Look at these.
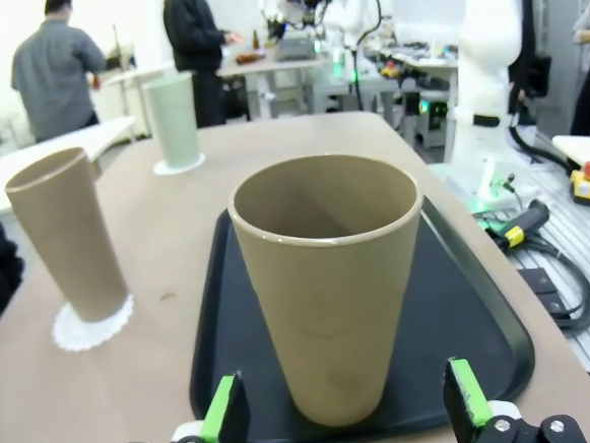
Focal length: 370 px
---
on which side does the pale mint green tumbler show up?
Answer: left
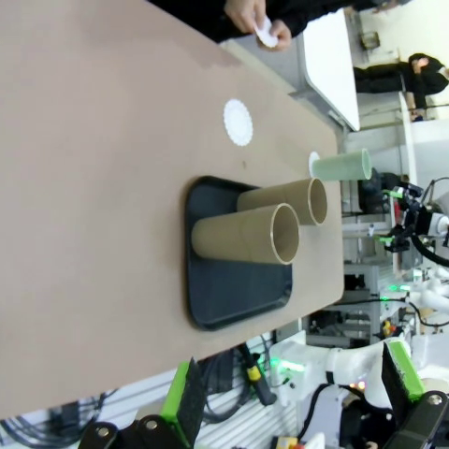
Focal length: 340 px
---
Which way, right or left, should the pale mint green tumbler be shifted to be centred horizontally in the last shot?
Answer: left
